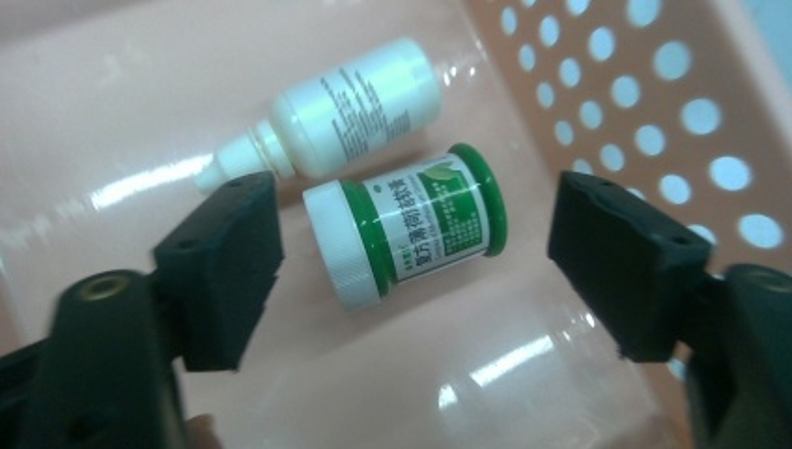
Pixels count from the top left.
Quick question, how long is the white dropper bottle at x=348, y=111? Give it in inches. 3.3 in.
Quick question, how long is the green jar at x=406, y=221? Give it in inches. 2.2 in.
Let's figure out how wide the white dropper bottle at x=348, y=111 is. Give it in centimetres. 2.8 cm.
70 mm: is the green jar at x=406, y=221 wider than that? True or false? False.
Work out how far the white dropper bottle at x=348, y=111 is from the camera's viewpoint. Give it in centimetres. 12.6 cm.
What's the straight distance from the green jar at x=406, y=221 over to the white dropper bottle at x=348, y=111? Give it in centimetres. 3.9 cm.
